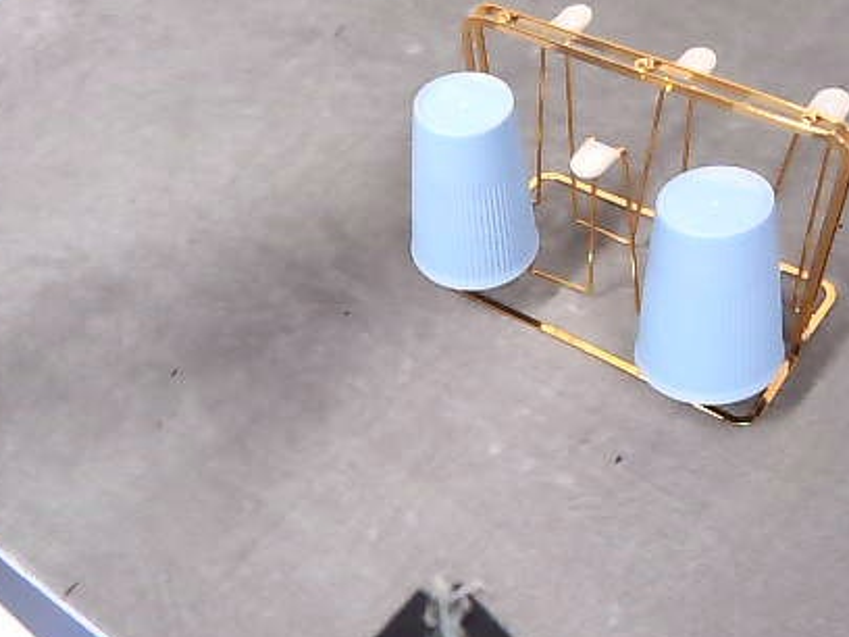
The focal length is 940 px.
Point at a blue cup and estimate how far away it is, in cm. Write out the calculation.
Position in the image: (473, 225)
Endpoints: (475, 73), (475, 288)
Apparent size = 288 − 73 = 215 px
Real size ≈ 12.1 cm
Depth = focal length × real size / apparent size = 940 × 12.1 / 215 = 52.9 cm
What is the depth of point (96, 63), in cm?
81.8
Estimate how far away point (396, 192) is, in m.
0.694
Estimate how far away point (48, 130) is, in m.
0.774
